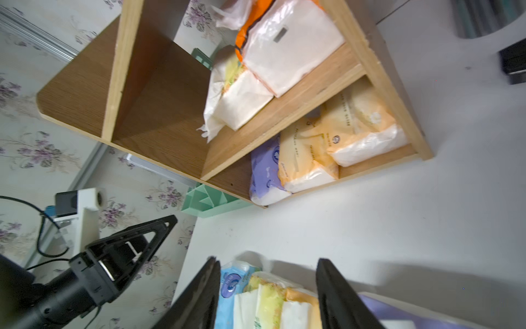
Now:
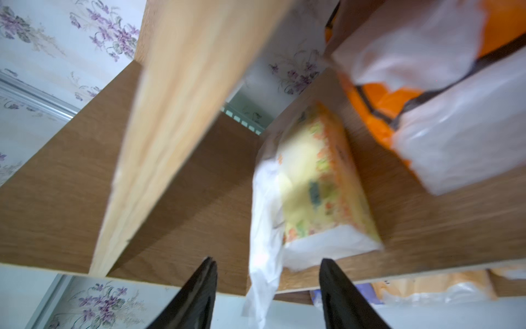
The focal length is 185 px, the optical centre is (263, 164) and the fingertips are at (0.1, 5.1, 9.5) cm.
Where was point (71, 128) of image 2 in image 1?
[84, 54]
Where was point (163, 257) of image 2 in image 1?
[145, 142]
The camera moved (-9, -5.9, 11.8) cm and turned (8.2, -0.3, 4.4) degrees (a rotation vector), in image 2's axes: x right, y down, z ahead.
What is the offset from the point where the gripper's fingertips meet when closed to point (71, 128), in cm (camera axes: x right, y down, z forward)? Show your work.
Match in image 1: (84, 54)
Lens distortion: small, but non-square pixels can throw off triangulation
Depth ≈ 18.0 cm
Right of the camera ≈ -18.8 cm
Down from the camera ≈ -3.2 cm
Offset = (right, down, depth) - fingertips = (-18.8, -3.2, 18.0) - (0.1, 5.1, 9.5) = (-18.9, -8.3, 8.5) cm
If I closed now, would that point be between the fingertips? no
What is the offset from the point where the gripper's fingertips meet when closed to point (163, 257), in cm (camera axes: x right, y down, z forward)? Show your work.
Match in image 1: (145, 142)
Lens distortion: small, but non-square pixels can throw off triangulation
Depth ≈ 18.0 cm
Right of the camera ≈ -9.7 cm
Down from the camera ≈ 8.5 cm
Offset = (right, down, depth) - fingertips = (-9.7, 8.5, 18.0) - (0.1, 5.1, 9.5) = (-9.8, 3.4, 8.5) cm
If I closed now, would that point be between the fingertips? no
